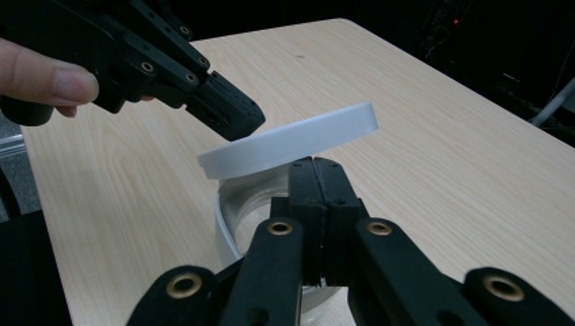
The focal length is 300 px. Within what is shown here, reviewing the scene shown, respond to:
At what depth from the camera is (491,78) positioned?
1672 millimetres

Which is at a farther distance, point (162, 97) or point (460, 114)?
point (460, 114)

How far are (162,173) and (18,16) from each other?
7.34 inches

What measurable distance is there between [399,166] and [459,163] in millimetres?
84

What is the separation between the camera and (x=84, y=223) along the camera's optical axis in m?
0.24

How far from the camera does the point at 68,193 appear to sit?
10.12 inches

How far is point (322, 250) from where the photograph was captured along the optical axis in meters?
0.08

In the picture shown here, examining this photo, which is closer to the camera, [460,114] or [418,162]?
[418,162]

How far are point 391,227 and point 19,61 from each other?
0.488 ft

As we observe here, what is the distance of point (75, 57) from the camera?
0.12 metres

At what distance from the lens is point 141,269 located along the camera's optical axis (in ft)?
0.73

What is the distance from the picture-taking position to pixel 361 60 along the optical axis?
20.31 inches

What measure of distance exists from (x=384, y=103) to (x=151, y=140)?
31.5 cm

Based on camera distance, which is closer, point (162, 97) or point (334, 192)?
point (334, 192)

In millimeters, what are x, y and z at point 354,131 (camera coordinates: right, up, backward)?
(24, 11, -107)

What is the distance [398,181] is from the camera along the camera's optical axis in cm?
32.4

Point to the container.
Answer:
(254,204)

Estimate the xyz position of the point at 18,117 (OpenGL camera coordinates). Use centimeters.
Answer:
(-15.3, 2.6, -16.6)
